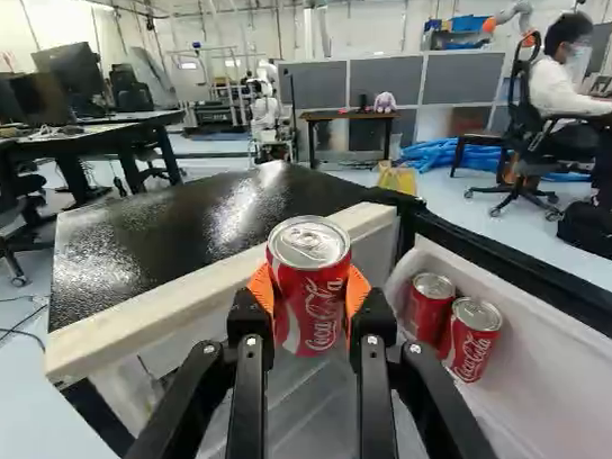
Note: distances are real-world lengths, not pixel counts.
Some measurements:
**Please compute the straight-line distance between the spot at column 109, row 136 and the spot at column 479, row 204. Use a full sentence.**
distance from the spot at column 109, row 136 to the spot at column 479, row 204 is roughly 8.9 feet

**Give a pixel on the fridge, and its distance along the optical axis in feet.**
column 183, row 234, 1.2 feet

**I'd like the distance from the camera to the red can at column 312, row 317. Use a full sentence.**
The distance from the camera to the red can at column 312, row 317 is 0.6 feet.

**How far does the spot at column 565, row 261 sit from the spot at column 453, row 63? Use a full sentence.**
The straight-line distance between the spot at column 453, row 63 and the spot at column 565, row 261 is 8.7 feet.

